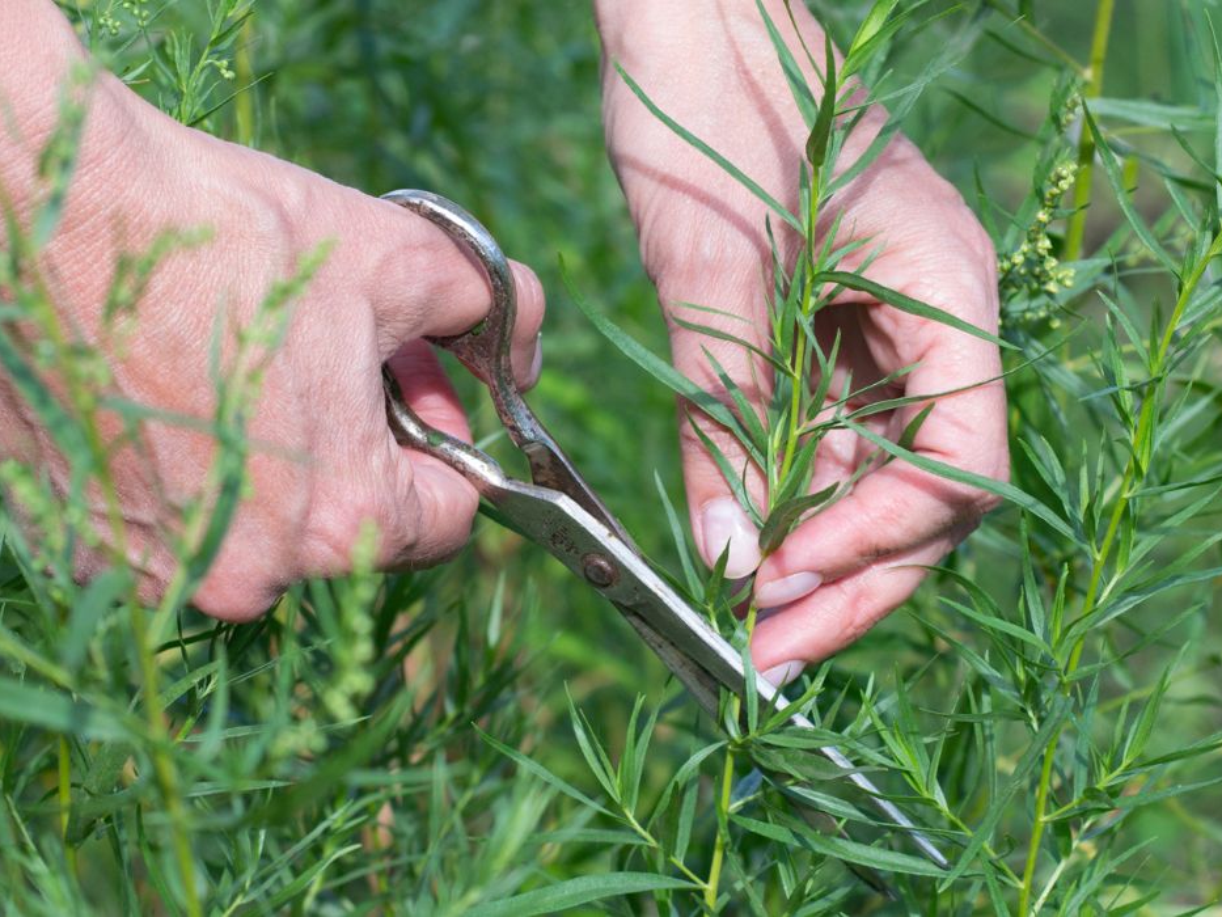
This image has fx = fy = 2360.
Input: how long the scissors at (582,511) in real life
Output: 19.9 cm
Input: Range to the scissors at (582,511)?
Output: 55.1 cm
